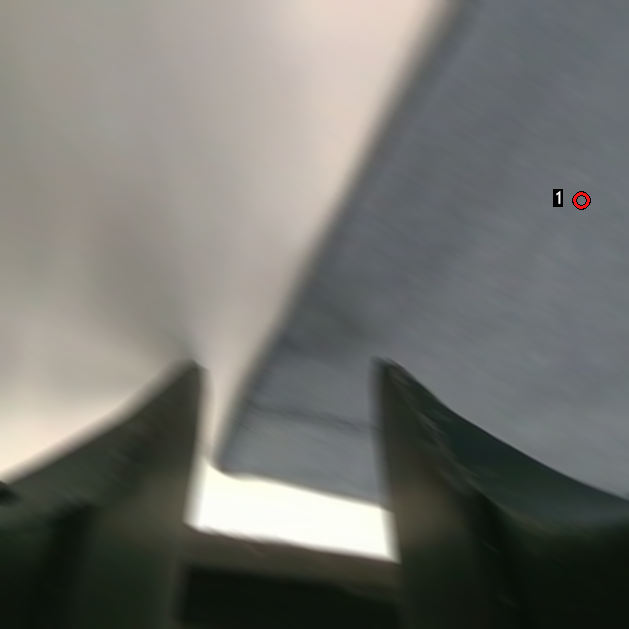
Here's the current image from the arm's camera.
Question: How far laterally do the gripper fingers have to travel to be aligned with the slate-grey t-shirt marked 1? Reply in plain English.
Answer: Looks like 7.2 cm right.

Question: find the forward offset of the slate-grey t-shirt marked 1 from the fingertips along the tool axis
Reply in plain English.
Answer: Around 3.5 cm forward.

